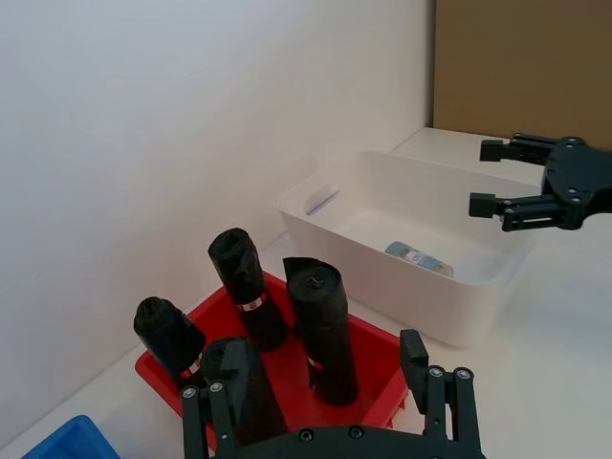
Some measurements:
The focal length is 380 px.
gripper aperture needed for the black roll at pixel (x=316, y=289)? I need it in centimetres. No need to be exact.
Around 4 cm.
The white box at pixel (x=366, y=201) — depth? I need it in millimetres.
Around 641 mm.
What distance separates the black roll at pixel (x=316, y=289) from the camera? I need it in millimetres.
Around 306 mm.
